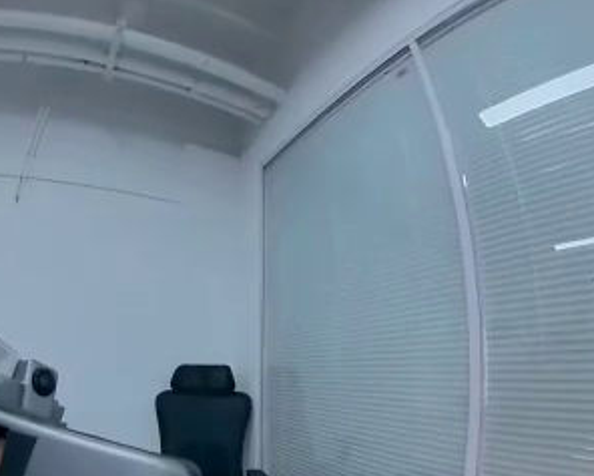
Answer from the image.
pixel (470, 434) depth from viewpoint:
25.9 in
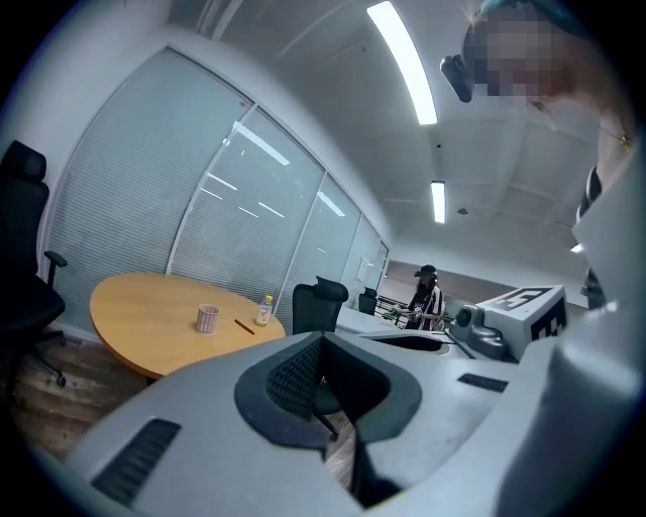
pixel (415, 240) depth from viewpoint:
146.1 in
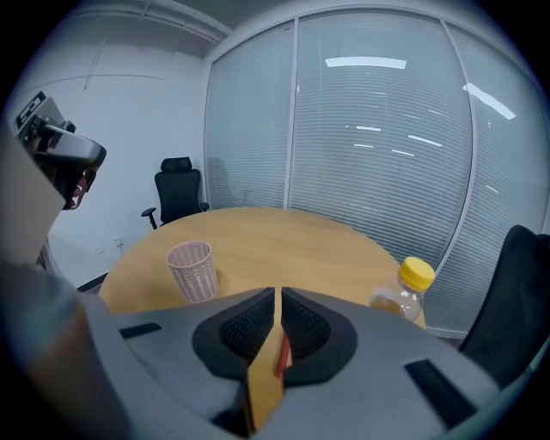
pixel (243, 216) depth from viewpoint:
27.7 in
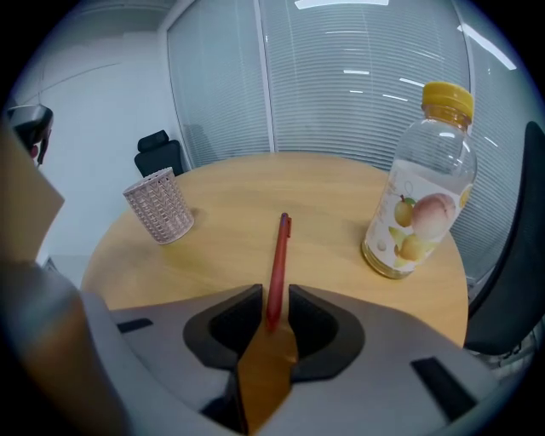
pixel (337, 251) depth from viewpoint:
5.7 in
